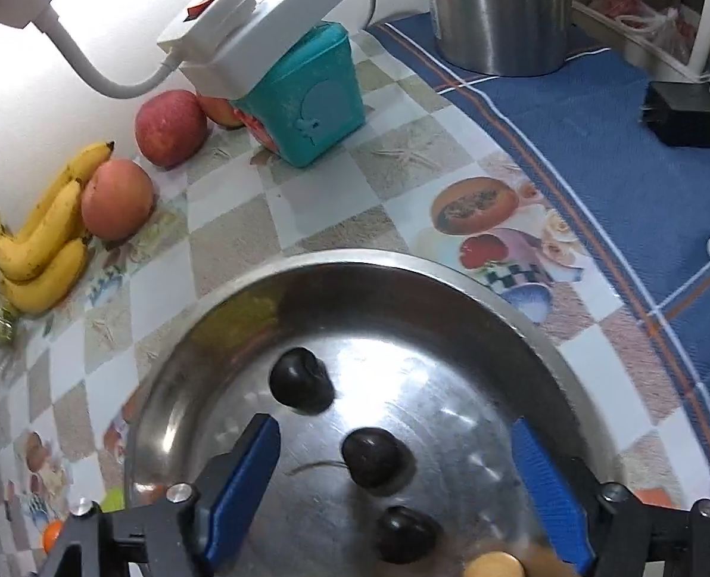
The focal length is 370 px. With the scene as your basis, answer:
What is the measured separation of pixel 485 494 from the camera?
0.444ft

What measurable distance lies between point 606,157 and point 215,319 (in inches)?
10.33

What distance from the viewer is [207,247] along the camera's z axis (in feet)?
0.80

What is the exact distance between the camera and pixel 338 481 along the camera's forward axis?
15.7 centimetres

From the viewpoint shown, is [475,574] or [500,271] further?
[500,271]

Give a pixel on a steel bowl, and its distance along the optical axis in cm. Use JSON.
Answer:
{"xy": [217, 343], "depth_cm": 18.5}

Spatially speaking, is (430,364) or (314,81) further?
(314,81)

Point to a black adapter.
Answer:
(684, 113)

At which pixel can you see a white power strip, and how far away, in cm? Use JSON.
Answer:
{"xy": [261, 27], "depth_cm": 15.4}

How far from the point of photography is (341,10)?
317 mm

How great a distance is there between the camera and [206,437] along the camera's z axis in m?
0.18

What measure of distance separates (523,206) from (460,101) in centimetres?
11.3

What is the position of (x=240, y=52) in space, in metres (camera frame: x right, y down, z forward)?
(-0.062, -0.123, 0.155)

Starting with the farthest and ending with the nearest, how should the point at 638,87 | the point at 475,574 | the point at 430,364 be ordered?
the point at 638,87 → the point at 430,364 → the point at 475,574

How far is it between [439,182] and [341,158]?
75 mm

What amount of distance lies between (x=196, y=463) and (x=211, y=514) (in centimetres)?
13.3

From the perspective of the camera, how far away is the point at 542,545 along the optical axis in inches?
4.41

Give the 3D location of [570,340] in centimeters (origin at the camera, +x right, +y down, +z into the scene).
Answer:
(10.3, 2.4, 15.3)

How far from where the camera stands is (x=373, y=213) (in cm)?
21.7

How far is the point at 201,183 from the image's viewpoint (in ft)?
0.93
